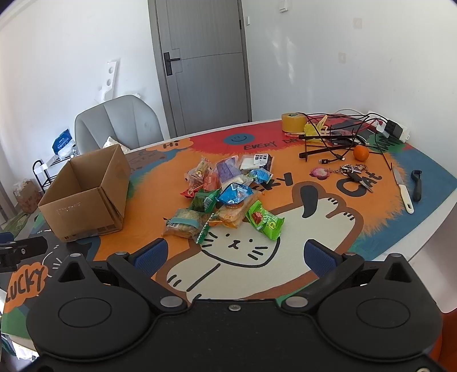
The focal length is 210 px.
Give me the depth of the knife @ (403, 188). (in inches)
14.0 inches
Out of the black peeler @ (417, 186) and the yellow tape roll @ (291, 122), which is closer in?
The black peeler
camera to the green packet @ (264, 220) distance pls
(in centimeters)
30.6 centimeters
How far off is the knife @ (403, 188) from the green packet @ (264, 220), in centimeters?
32.9 centimeters
